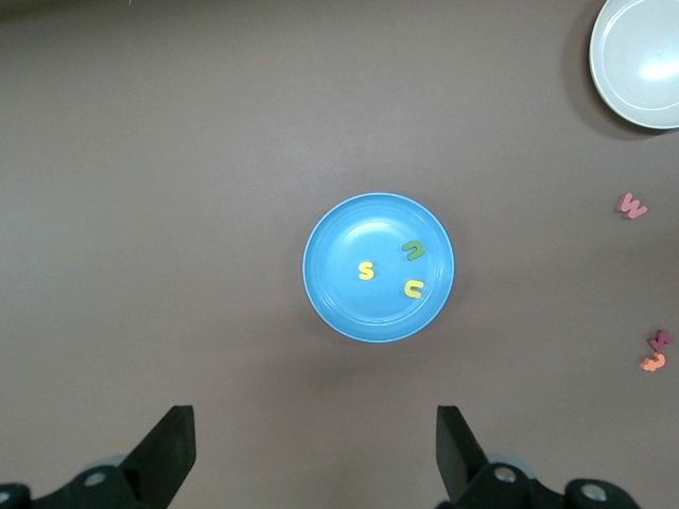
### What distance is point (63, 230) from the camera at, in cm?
It's about 56.0 cm away.

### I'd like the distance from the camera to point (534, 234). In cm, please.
Somewhere near 55.4 cm.

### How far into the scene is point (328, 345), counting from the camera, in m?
Around 0.572 m.

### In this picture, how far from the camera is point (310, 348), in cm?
Its depth is about 57.3 cm.

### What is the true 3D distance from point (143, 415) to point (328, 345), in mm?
Looks like 286 mm.

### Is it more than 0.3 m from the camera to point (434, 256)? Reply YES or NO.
YES

